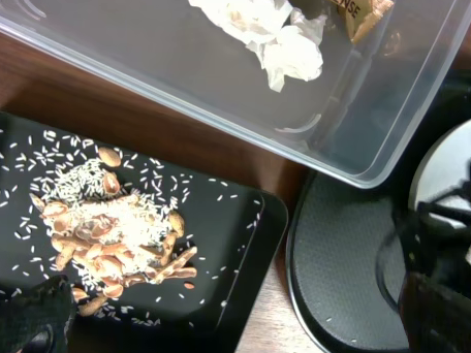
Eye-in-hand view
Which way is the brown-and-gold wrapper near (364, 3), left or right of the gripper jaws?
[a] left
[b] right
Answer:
b
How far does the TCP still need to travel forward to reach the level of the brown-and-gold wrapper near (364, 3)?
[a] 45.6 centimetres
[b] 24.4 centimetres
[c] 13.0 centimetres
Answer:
b
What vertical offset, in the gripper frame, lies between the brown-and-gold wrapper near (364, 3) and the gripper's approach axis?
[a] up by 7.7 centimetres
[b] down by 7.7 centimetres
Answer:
a
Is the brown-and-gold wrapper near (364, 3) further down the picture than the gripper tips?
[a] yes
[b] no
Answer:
b
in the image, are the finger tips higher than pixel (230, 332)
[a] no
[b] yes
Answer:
b
